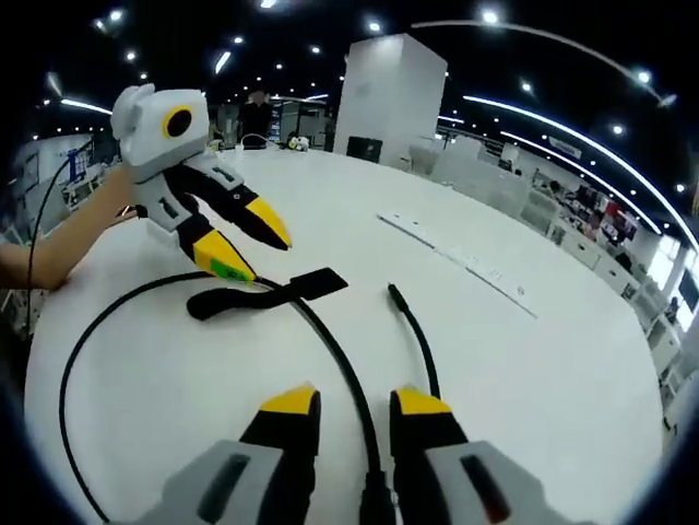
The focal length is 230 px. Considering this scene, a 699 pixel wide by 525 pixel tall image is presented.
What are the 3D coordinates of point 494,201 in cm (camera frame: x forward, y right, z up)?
(77.4, 58.3, 31.3)

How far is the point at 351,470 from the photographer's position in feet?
0.291

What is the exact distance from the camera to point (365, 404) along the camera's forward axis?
121 millimetres

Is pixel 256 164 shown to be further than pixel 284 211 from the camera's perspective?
Yes

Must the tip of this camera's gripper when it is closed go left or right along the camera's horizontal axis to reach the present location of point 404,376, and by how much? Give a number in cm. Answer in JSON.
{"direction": "right", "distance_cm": 2.5}

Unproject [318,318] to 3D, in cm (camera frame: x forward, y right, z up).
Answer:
(17.5, -2.6, -3.1)

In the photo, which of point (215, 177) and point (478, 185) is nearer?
point (215, 177)

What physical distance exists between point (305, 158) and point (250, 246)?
0.926 metres

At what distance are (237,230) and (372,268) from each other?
191 mm

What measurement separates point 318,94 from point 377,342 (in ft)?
21.441

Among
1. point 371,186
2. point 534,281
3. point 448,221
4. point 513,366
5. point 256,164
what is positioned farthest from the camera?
point 256,164

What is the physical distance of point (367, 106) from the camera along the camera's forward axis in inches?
94.41

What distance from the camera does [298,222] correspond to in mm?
327

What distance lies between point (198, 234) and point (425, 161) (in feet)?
8.483

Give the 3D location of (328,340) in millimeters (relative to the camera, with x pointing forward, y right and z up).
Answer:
(160, -17, -45)

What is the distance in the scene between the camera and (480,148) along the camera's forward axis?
5.657 feet

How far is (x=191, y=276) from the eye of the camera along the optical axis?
19.2 cm

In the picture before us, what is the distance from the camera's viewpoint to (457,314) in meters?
0.205

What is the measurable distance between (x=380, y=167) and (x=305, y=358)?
104.7 centimetres

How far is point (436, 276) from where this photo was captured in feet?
0.847

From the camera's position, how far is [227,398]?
0.110 m

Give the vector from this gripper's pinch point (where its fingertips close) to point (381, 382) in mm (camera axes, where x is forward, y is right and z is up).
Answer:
(12, 8, -13)

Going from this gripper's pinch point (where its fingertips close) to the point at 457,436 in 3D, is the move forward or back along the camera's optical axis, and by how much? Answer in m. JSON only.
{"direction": "back", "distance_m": 0.063}

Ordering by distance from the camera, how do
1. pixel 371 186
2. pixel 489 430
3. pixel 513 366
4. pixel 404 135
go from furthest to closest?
pixel 404 135 > pixel 371 186 > pixel 513 366 > pixel 489 430

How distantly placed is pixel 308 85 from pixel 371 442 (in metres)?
6.692

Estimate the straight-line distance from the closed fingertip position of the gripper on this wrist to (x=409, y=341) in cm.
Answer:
5.5

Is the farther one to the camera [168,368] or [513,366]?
[513,366]
